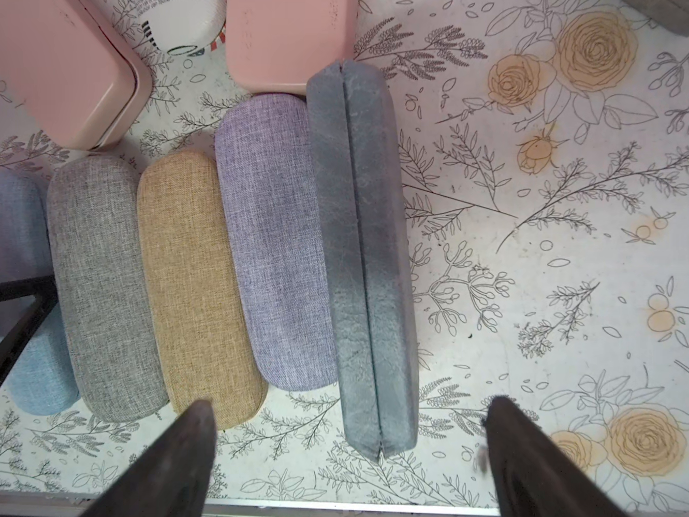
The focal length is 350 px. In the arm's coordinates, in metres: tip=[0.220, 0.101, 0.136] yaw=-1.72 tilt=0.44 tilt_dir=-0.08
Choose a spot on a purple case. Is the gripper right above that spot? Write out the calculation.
Purple case: at (273, 242)
Going straight down, the gripper lands at: (356, 348)
Offset right in the picture ≈ -0.047 m
Offset up in the picture ≈ 0.041 m
Picture right, in the arm's axes = (cos(yaw), sin(yaw)) = (cos(-1.72), sin(-1.72)) = (-0.149, -0.989)
Picture up, in the arm's axes = (-sin(yaw), cos(yaw)) = (0.989, -0.149)
Move = offset right × picture right + offset up × picture up = -0.047 × (-0.149, -0.989) + 0.041 × (0.989, -0.149) = (0.048, 0.040) m
Goal = tip + move = (0.220, 0.101) + (0.048, 0.040) = (0.268, 0.141) m
Length of the move = √(0.048² + 0.040²) = 0.062 m
Lined up (within 0.02 m)? 0.062 ≥ 0.02, so no
